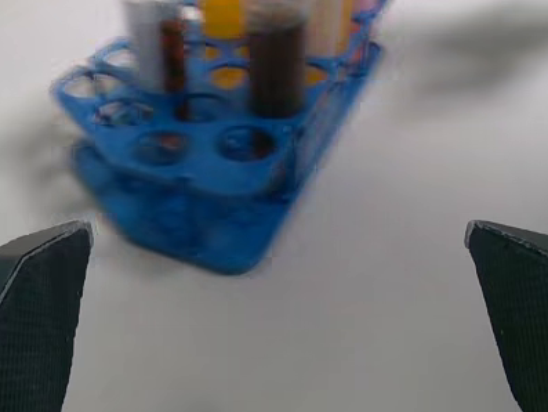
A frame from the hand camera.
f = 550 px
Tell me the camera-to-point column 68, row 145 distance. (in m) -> 0.299
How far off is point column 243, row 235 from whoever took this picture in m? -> 0.241
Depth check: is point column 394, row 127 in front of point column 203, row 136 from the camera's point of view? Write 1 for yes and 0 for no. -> 0
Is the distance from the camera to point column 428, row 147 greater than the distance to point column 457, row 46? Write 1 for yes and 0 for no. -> 0
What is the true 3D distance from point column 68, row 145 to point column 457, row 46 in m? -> 0.281
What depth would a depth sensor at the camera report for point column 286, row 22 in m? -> 0.219
